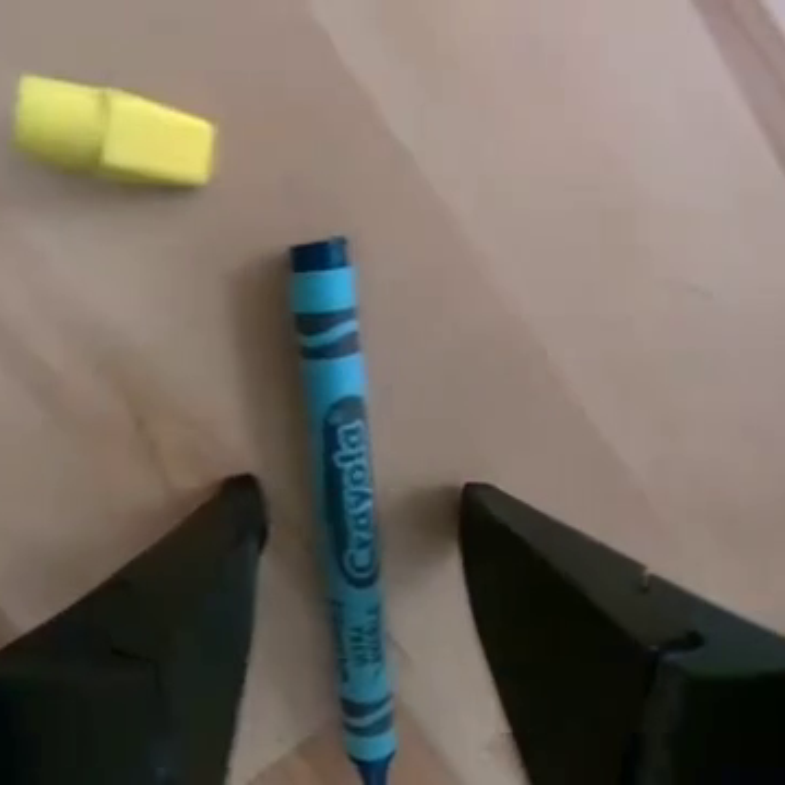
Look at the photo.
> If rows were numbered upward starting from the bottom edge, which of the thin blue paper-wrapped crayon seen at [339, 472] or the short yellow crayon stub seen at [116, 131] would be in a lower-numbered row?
The thin blue paper-wrapped crayon.
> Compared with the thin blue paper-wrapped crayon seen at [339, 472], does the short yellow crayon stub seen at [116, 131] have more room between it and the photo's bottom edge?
Yes.
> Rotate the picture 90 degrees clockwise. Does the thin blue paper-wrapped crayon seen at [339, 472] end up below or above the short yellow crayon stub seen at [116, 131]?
Below.
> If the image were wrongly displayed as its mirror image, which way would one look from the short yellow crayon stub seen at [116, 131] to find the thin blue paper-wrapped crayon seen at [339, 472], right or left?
Left.
